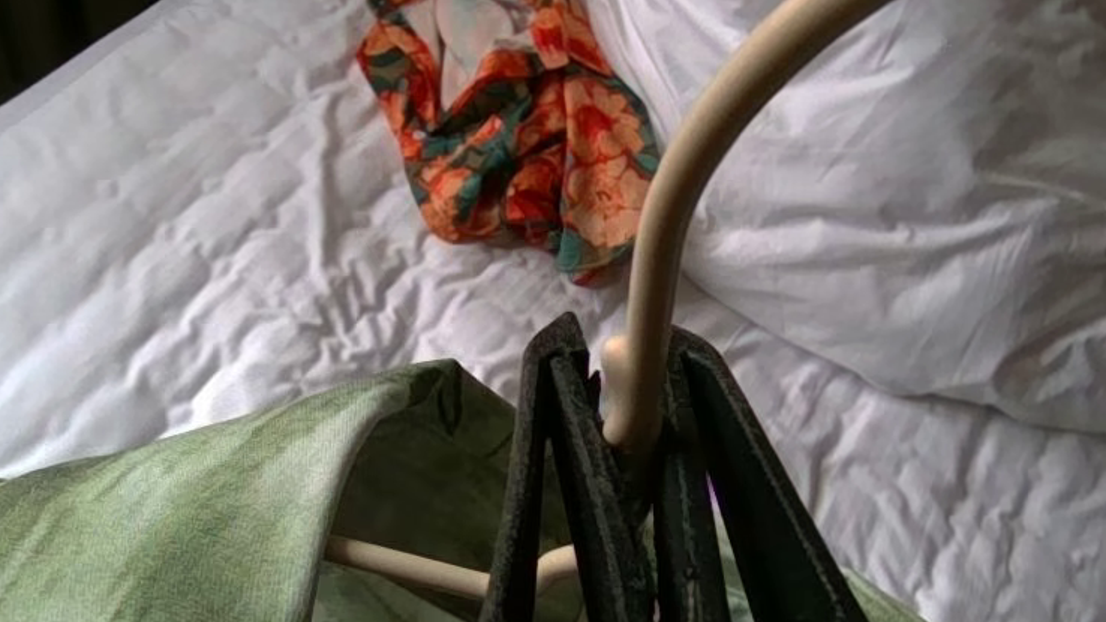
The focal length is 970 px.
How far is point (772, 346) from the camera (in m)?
0.958
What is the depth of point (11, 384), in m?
0.754
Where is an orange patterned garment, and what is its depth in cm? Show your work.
Position in the image: (519, 119)
Endpoints: (406, 170), (600, 52)
Apparent size = √((600 - 406)² + (170 - 52)²) = 227 px
Real size ≈ 22.2 cm
Depth = focal length · real size / apparent size = 970 · 22.2 / 227 = 94.9 cm
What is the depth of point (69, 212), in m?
0.844
